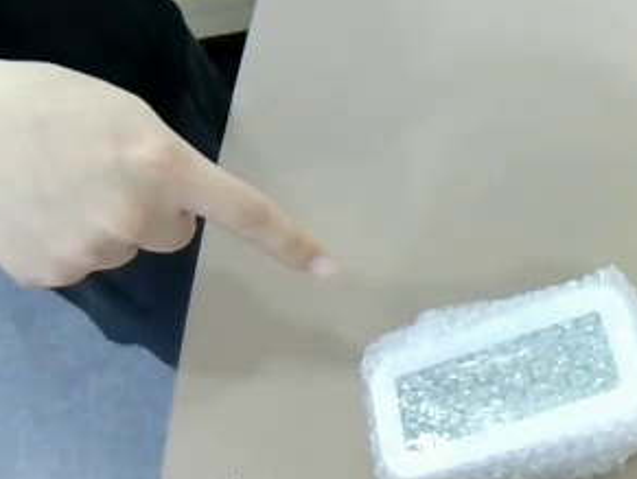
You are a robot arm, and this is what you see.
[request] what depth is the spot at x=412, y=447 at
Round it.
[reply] 37 cm
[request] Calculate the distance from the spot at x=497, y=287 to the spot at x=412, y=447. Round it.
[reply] 13 cm
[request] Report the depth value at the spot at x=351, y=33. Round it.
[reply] 58 cm
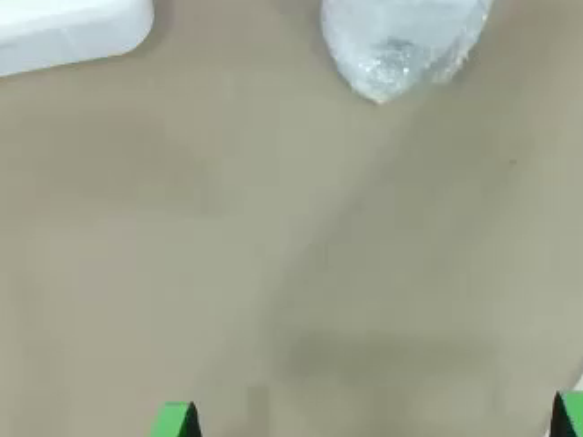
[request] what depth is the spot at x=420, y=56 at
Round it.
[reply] 26 cm
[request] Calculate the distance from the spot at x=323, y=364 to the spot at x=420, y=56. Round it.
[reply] 13 cm
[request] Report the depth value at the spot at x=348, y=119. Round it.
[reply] 28 cm
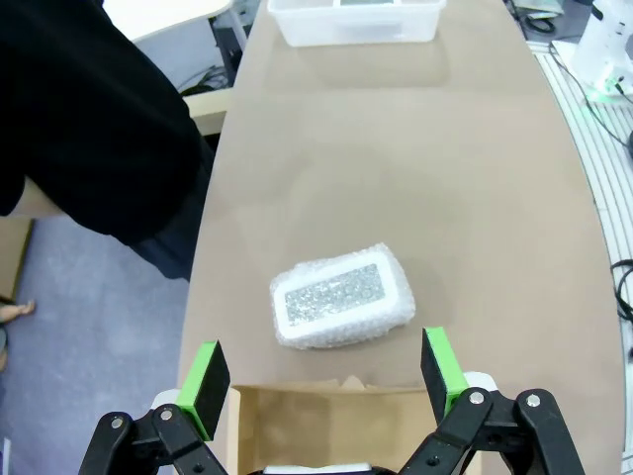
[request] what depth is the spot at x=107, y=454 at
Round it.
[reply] 7 cm
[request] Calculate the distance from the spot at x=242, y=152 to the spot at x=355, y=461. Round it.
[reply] 47 cm
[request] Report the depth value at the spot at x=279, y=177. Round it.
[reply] 53 cm
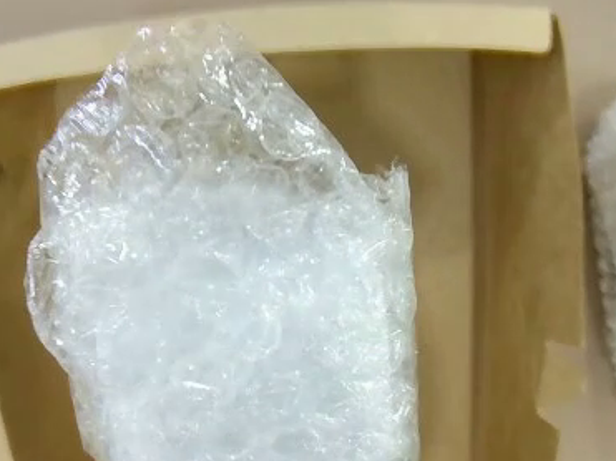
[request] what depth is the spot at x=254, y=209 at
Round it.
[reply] 9 cm
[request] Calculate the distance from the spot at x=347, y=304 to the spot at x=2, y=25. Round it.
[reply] 23 cm
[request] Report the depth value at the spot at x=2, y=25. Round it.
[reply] 24 cm
